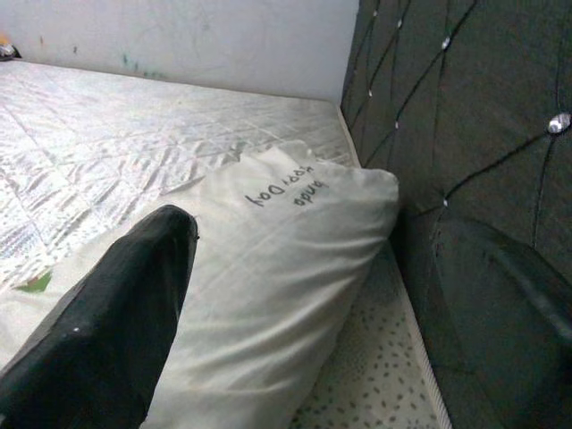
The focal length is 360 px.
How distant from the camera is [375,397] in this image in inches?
16.85

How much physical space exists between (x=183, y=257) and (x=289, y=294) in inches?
11.30

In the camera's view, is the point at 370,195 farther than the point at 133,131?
No

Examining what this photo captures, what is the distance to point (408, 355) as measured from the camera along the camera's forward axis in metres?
0.482

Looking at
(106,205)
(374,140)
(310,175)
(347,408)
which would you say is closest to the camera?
(347,408)

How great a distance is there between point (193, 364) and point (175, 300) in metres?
0.223

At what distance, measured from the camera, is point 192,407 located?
0.852 ft

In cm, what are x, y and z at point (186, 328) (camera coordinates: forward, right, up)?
(30.6, -8.4, -9.9)

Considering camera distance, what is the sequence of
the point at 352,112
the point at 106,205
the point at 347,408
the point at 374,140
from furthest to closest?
the point at 352,112 → the point at 374,140 → the point at 106,205 → the point at 347,408

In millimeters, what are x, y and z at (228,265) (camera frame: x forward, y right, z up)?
(367, -58, -56)

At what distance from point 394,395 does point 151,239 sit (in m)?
0.446

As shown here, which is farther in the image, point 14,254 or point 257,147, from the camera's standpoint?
point 257,147

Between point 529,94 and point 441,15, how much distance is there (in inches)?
11.05

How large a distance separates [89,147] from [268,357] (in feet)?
2.548

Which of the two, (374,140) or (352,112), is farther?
(352,112)

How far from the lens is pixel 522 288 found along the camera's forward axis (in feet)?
0.221

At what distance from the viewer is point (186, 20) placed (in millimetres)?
1272

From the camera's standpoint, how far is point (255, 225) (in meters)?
0.424

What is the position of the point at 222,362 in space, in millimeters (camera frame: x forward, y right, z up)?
(291, -51, -121)

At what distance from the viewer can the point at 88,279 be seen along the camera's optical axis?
6.4 centimetres

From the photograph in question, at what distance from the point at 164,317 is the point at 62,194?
746 mm

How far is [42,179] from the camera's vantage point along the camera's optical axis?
29.08 inches

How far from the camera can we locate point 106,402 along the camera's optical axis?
2.37 inches
